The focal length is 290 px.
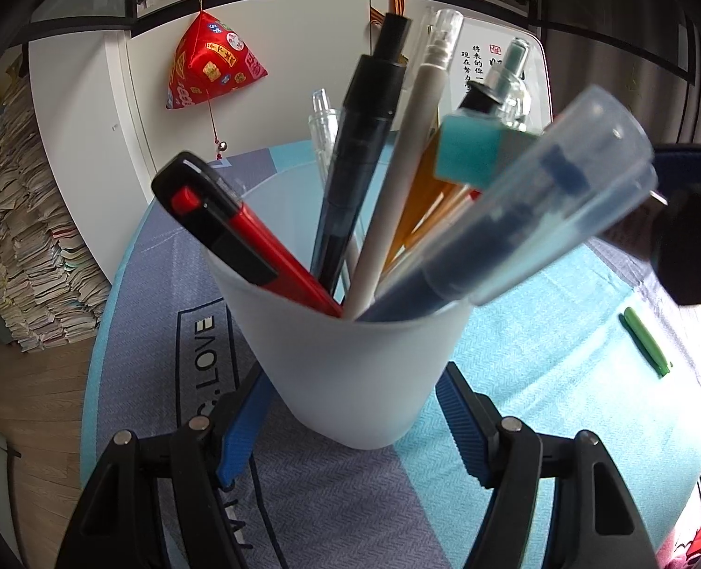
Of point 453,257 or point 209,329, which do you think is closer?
point 453,257

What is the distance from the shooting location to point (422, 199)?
6.0cm

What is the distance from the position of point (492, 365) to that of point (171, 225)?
30.1cm

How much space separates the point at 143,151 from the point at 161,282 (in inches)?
20.02

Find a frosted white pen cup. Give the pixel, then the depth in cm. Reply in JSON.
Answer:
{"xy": [357, 361], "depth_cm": 5.8}

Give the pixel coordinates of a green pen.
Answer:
(646, 343)

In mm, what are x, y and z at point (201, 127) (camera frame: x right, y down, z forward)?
(-318, -335, 484)

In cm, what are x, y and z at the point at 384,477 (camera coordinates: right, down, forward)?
(1.4, 8.1, 10.0)

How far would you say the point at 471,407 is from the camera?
0.079m

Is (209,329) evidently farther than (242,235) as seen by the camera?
Yes

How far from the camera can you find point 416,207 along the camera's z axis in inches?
2.44

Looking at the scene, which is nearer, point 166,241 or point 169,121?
point 166,241

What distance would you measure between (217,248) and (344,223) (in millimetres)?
31

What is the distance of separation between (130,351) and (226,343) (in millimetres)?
75

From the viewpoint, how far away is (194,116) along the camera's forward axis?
0.461m

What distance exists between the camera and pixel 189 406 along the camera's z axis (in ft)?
0.401

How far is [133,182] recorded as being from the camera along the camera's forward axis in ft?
1.488

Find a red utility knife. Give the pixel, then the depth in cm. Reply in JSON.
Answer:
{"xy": [244, 240], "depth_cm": 5.8}

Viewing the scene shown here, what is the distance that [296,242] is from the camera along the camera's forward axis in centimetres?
10.7

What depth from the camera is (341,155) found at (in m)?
0.057
